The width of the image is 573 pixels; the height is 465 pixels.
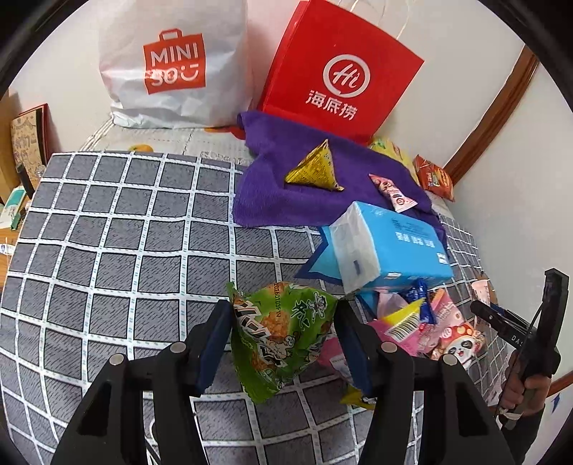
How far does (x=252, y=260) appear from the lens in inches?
7.88

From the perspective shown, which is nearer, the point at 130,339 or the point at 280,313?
the point at 280,313

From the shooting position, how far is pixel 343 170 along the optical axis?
358mm

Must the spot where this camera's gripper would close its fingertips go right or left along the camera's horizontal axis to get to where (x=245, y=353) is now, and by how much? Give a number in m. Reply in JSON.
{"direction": "left", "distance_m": 0.020}

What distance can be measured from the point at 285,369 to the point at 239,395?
6.2 cm

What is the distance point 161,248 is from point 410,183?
45.9 cm

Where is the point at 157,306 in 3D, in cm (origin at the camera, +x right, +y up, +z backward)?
(-9.7, -4.4, -14.6)

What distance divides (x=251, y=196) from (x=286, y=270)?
0.078 metres

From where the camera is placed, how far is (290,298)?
0.098 m

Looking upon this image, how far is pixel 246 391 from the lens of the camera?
10.6 centimetres

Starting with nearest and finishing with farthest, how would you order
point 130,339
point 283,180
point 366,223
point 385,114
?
point 130,339 → point 366,223 → point 283,180 → point 385,114

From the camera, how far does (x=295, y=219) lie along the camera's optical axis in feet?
0.764

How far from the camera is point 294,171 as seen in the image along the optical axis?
263 mm

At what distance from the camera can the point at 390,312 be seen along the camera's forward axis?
0.673 ft

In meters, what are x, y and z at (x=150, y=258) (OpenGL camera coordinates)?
(-0.113, -0.008, -0.164)

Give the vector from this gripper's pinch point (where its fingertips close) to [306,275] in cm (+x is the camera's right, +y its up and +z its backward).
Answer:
(2.3, 0.9, -8.1)

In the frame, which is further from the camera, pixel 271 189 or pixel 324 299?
pixel 271 189

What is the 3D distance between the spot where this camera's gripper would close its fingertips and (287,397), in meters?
0.079

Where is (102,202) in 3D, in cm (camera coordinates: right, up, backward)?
(-18.5, 4.8, -16.7)

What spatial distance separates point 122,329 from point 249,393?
105 mm

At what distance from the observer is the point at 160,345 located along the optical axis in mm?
131

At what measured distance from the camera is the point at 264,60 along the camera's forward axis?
314mm

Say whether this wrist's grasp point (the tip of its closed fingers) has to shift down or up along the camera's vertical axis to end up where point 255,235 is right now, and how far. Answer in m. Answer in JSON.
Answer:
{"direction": "up", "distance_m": 0.048}

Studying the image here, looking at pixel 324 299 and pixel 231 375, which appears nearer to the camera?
pixel 324 299

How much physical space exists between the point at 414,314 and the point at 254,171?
0.663 ft

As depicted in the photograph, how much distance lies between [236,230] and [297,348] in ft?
0.468

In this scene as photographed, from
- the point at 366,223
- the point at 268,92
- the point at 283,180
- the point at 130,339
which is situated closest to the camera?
the point at 130,339
